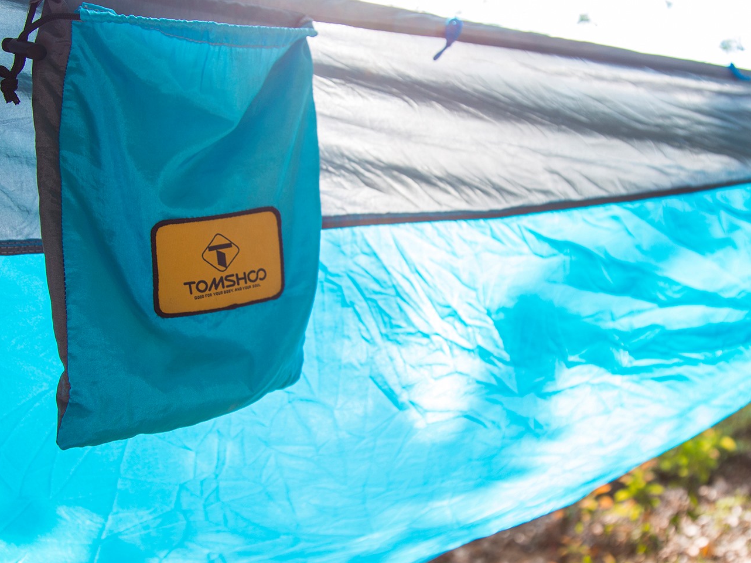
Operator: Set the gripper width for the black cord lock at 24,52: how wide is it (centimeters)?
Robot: Approximately 2.2 cm.
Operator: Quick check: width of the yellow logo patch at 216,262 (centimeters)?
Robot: Looks like 7.6 cm.
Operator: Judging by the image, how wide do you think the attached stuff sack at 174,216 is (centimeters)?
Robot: That'd be about 16.0 cm.
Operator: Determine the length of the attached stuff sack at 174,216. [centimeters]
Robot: Somewhere around 23.3 cm.
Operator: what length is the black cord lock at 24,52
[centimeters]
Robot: Best guess, 4.9 cm.
